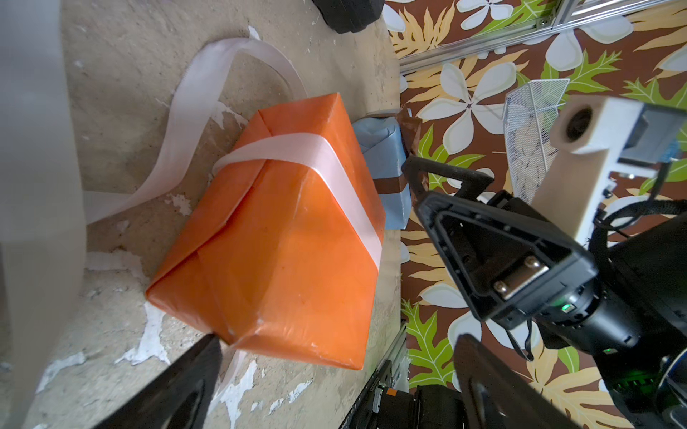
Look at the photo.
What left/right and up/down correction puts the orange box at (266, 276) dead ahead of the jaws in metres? left by 0.030, up by 0.024
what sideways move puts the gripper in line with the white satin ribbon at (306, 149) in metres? left by 0.019
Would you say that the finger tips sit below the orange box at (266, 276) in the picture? yes
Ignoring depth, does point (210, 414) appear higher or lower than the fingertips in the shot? lower
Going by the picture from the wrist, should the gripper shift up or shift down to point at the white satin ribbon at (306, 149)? up
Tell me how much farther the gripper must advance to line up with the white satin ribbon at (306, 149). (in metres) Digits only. 0.063
